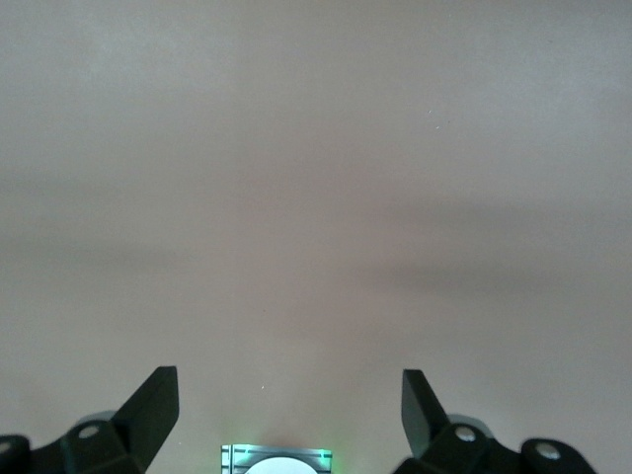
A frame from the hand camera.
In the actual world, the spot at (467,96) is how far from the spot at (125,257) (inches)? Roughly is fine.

20 inches

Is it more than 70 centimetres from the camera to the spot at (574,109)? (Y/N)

N

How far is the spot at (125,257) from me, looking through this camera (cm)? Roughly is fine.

55 centimetres

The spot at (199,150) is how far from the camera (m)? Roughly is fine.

0.50 metres

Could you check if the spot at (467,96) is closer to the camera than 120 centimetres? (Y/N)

Y

